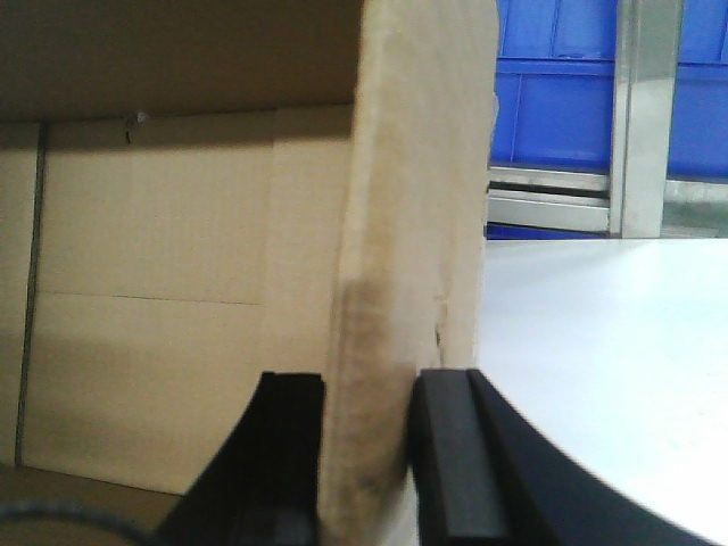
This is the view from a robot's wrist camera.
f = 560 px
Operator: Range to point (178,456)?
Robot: It's 368 mm away.
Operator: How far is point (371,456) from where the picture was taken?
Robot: Around 85 mm.
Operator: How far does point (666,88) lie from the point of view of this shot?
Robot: It's 697 mm away.
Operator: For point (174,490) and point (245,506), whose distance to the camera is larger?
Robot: The farther one is point (174,490).
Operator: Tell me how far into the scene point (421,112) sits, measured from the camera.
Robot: Maybe 108 mm.
